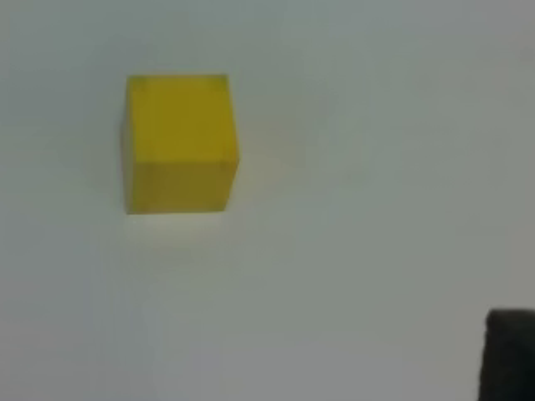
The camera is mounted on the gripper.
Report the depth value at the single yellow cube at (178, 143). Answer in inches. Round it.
Somewhere near 14 in.

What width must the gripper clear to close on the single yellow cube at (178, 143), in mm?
It measures about 39 mm.

